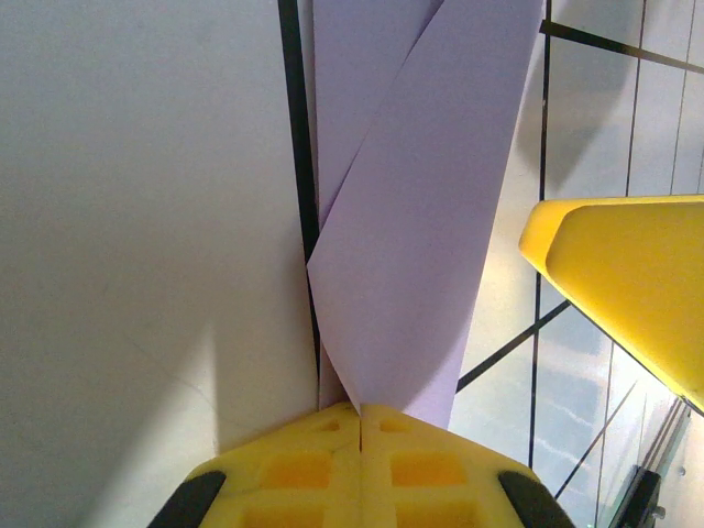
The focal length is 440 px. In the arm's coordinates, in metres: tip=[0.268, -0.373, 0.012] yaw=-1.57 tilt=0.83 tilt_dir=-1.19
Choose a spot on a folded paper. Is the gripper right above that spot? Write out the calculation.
Folded paper: at (417, 220)
Where the gripper would land: (348, 420)
Gap right in the image ≈ 0.017 m
Gap up in the image ≈ 0.043 m
Image right, in the arm's axes = (cos(yaw), sin(yaw)) = (cos(-1.57), sin(-1.57)) = (0.001, -1.000)
Image up, in the arm's axes = (-sin(yaw), cos(yaw)) = (1.000, 0.001)
Move = gap right × image right + gap up × image up = 0.017 × (0.001, -1.000) + 0.043 × (1.000, 0.001) = (0.043, -0.017) m
Goal = tip + move = (0.268, -0.373) + (0.043, -0.017) = (0.311, -0.390) m
Length of the move = √(0.043² + (-0.017)²) = 0.046 m
Lined up (within 0.02 m)? 0.046 ≥ 0.02, so no
